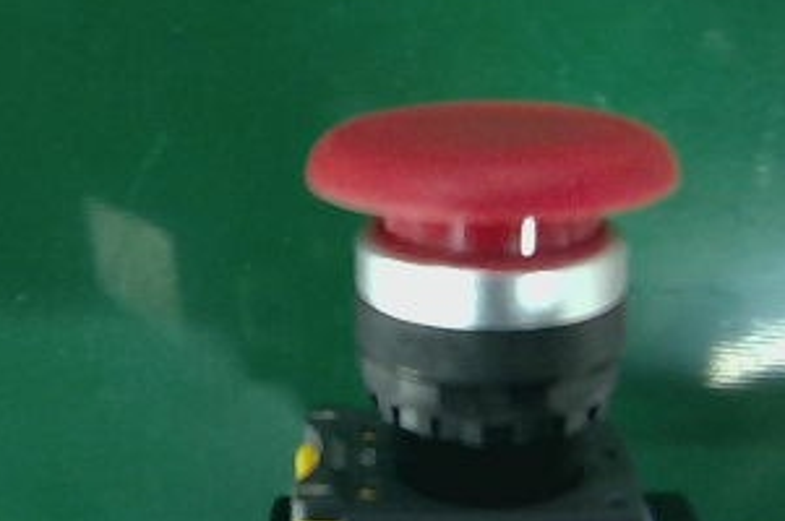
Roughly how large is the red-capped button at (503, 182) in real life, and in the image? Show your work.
Real span ≈ 4.4 cm
Edge pixels: (309, 182), (676, 182)
Apparent span = 676 − 309 = 367 px
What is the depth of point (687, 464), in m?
0.201
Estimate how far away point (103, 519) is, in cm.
20.2
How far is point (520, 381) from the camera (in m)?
0.131
